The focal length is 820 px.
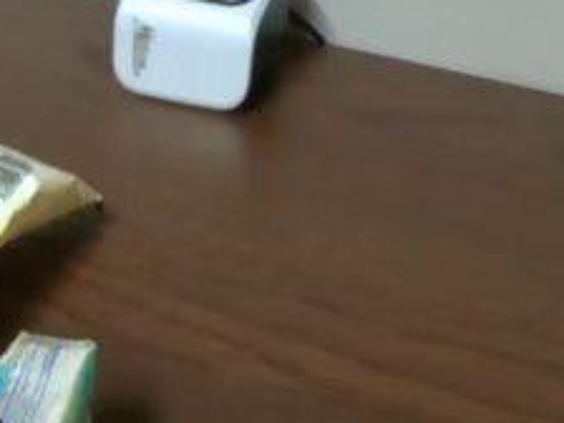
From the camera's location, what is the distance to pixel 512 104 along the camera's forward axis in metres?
0.571

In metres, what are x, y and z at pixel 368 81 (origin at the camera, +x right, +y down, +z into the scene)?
(0.064, -0.094, 0.586)

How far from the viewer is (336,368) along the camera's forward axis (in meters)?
0.346

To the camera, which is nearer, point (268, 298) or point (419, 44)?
point (268, 298)

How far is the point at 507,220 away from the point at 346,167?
0.100 metres

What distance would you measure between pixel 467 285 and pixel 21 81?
317mm

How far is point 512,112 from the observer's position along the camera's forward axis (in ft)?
1.846

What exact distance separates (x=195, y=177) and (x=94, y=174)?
0.172 ft

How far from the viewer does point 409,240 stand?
0.426 m

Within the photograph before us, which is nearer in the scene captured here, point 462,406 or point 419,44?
point 462,406

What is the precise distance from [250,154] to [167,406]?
196 mm

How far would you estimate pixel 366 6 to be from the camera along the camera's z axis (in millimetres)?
612

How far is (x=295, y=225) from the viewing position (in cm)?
43.2

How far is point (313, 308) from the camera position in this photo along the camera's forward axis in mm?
378

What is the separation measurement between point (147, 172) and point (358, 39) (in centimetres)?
23.7

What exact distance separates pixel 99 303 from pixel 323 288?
99 millimetres

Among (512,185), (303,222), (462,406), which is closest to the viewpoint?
(462,406)

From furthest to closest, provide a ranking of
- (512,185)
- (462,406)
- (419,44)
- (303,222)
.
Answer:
(419,44) > (512,185) > (303,222) > (462,406)

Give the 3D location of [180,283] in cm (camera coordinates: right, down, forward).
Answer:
(-4.5, 3.2, 38.8)

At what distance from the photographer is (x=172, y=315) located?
0.370m

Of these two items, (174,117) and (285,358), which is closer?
(285,358)

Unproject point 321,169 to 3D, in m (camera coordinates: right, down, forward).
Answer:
(0.024, -0.024, 0.480)

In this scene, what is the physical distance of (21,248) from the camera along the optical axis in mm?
404
